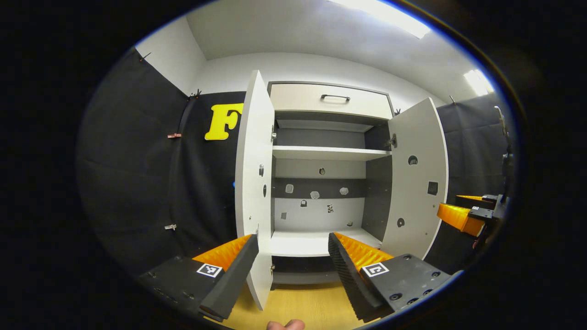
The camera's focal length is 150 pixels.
Which is closer to where the photo was taken from, the point at (260, 201) or the point at (219, 231)?
(A) the point at (260, 201) (B) the point at (219, 231)
Answer: A
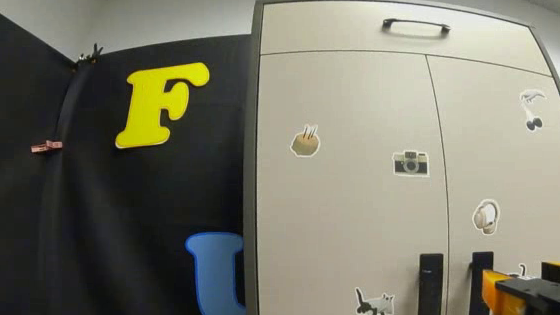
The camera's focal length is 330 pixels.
Which is closer to where the photo was taken from, the point at (180, 228) or the point at (459, 269)?
(A) the point at (180, 228) (B) the point at (459, 269)
Answer: B
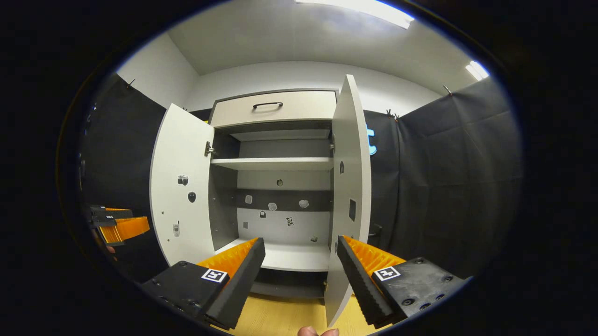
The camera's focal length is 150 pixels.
Which is closer to where the photo was taken from, the point at (316, 207) or the drawer at (273, 108)?
(A) the point at (316, 207) (B) the drawer at (273, 108)
Answer: B
